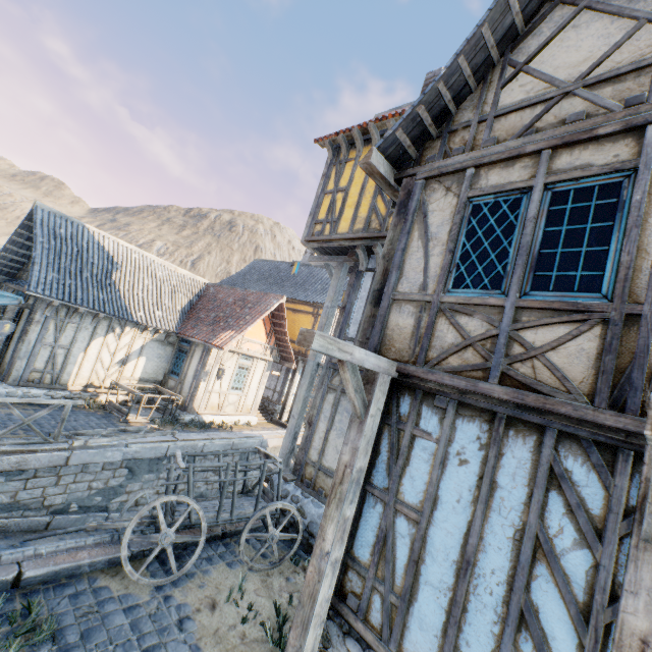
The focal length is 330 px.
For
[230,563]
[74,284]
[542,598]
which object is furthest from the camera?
[74,284]

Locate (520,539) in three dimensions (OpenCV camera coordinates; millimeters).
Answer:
(1807, 1987, 3035)

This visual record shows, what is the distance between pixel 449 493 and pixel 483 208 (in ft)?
11.1

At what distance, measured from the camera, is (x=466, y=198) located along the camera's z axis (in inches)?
167

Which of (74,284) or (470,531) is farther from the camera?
(74,284)

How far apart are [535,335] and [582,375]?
1.73ft

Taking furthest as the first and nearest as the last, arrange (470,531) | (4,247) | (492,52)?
(4,247), (492,52), (470,531)

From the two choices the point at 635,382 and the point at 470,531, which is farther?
the point at 470,531

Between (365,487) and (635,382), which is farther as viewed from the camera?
(365,487)

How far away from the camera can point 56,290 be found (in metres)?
10.6

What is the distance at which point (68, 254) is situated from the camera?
38.3 feet

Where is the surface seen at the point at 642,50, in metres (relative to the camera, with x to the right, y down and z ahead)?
(3.28, -2.86, 3.38)

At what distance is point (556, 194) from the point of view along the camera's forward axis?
3.52m

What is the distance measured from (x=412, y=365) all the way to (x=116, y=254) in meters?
14.1

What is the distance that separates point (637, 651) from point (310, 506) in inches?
228

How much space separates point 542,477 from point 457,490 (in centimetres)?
85

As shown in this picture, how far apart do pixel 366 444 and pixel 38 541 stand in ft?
28.2

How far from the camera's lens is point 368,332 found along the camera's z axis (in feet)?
15.6

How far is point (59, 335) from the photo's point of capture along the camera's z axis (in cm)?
1112

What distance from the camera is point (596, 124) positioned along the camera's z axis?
3426 mm

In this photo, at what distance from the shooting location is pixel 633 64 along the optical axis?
3369mm

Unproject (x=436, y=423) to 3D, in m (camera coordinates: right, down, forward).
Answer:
(1.32, 1.16, 3.88)

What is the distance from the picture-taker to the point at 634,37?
137 inches
